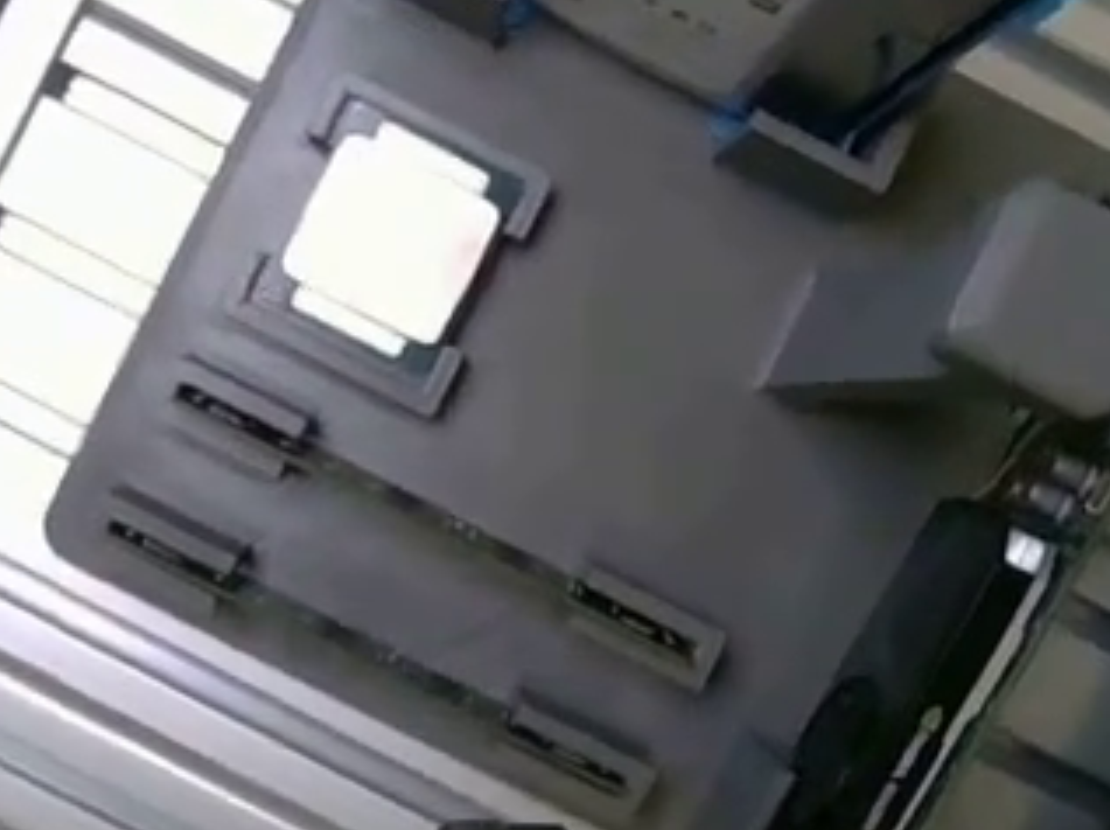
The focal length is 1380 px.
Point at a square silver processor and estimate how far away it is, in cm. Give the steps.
Pixel: (383, 257)
Edge pixels: (344, 334), (437, 149)
Size in pixels = sqrt((437 - 344)**2 + (334 - 149)**2) = 207 px
Actual size ~ 4.9 cm
Depth = focal length * actual size / size in pixels = 1380 * 4.9 / 207 = 32.7 cm
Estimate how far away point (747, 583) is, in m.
0.340
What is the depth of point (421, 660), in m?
0.343
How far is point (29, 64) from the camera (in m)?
0.346
